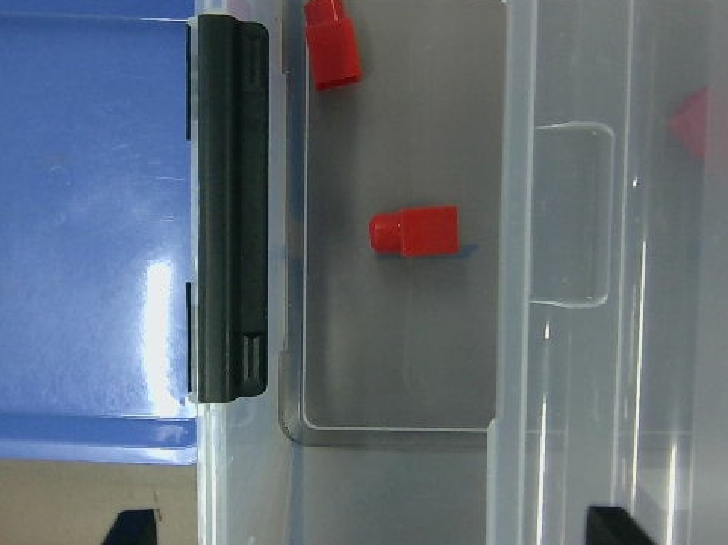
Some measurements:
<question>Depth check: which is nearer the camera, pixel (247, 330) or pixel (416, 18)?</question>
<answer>Pixel (247, 330).</answer>
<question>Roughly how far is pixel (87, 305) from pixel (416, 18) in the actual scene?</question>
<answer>308 millimeters.</answer>
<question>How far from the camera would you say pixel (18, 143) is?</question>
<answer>479 millimeters.</answer>
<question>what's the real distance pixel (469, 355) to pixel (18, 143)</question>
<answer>353 millimeters.</answer>
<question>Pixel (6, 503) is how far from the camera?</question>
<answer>503 millimeters.</answer>
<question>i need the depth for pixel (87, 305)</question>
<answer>492 millimeters.</answer>
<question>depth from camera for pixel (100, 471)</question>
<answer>504 millimeters.</answer>
